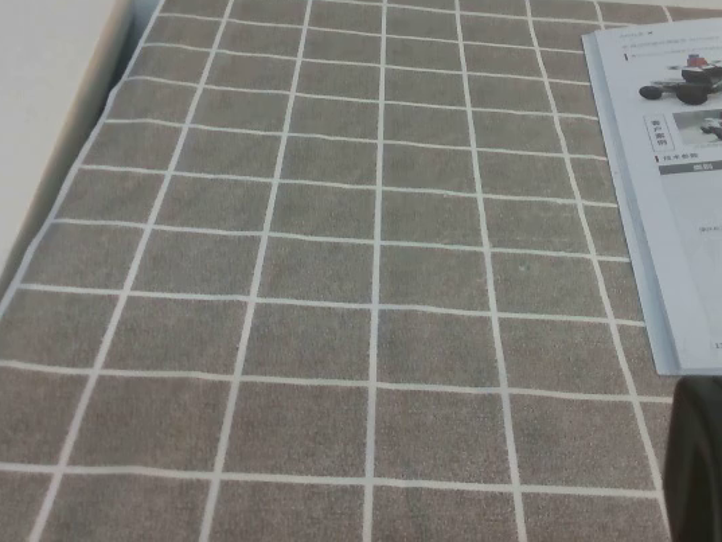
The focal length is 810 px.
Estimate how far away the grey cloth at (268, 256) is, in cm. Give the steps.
Physical size ~ 26.7 cm
Edges: (32, 256), (627, 256)
Apparent size = 627 - 32 = 595 px
Distance from the camera = focal length * physical size / apparent size = 810 * 26.7 / 595 = 36.3 cm
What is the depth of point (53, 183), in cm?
39.0
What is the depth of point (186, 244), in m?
0.364
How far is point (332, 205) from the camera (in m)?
0.397
